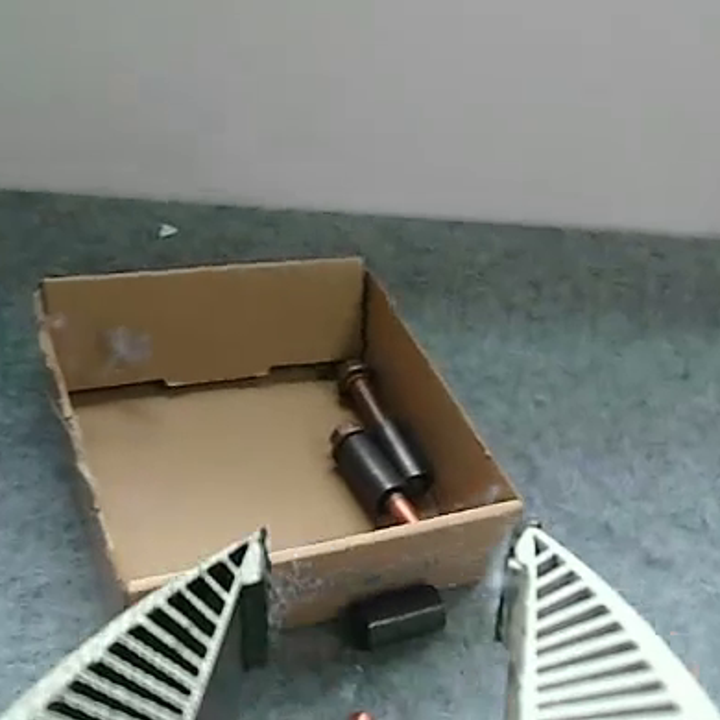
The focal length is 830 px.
**Question:** I'd like to know the width of the loose sleeve.
**Answer:** 1.8cm

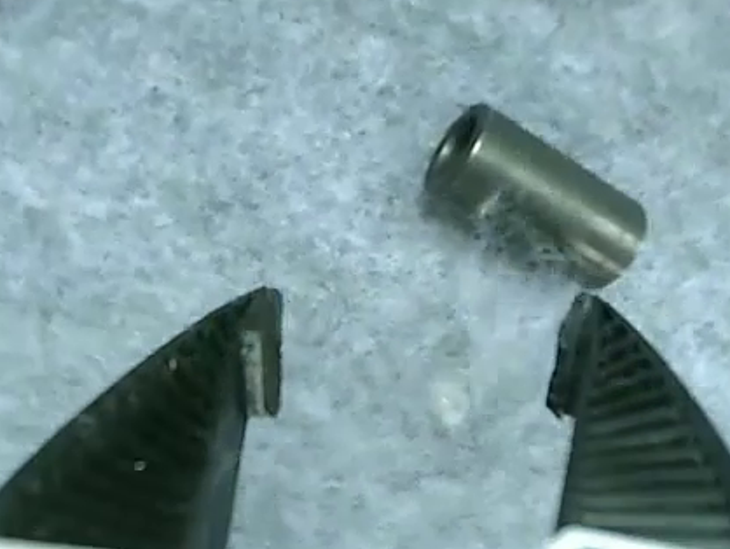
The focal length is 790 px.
**Question:** I'd like to know the width of the loose dark sleeve.
**Answer:** 1.8cm

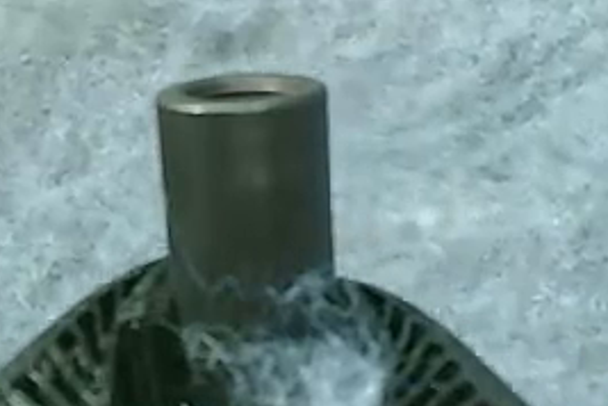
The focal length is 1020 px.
**Question:** I'd like to know the width of the smooth dark tubular sleeve.
**Answer:** 1.7cm

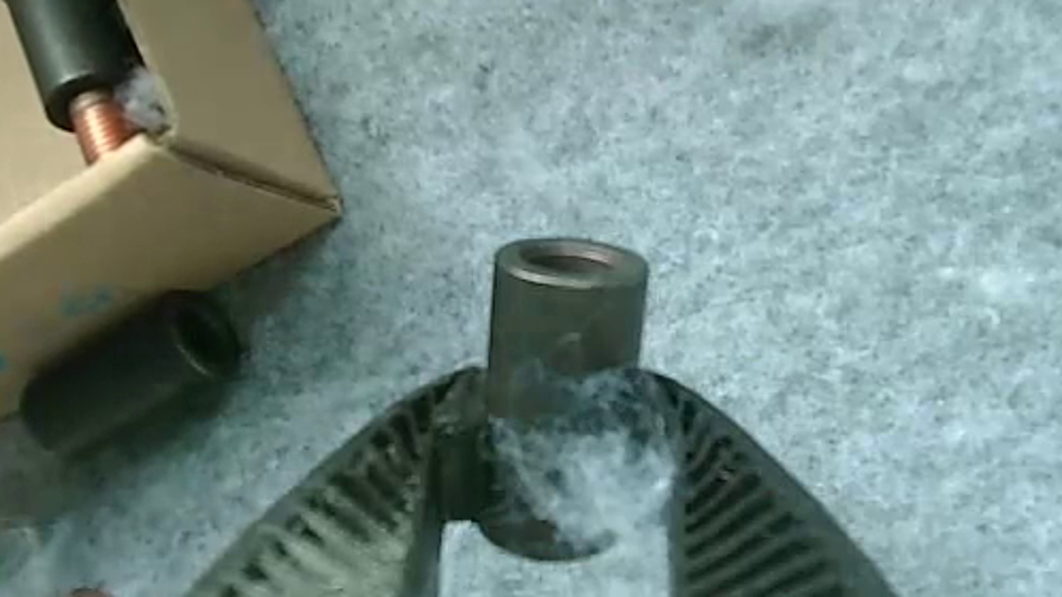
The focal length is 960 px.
**Question:** I'd like to know the width of the spare sleeve at 133,369.
**Answer:** 1.7cm

